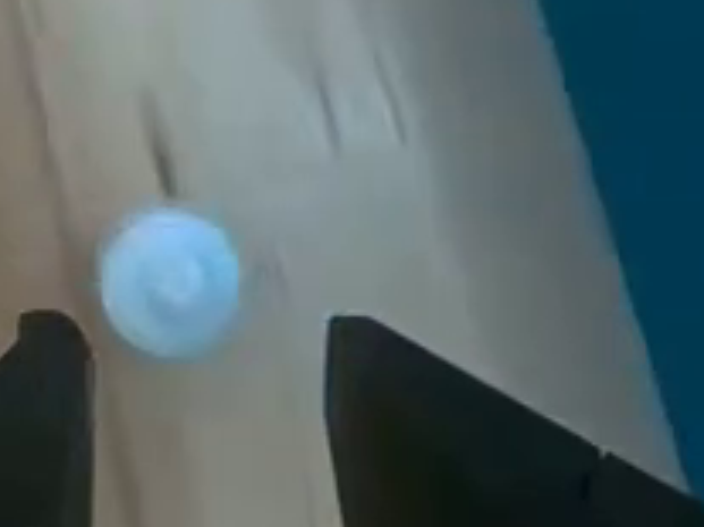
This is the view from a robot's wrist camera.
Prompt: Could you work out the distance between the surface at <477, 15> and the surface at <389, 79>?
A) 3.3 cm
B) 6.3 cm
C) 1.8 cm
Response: C

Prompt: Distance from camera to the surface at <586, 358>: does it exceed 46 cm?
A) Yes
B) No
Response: B

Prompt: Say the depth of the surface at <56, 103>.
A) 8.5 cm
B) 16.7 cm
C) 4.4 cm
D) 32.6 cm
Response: B

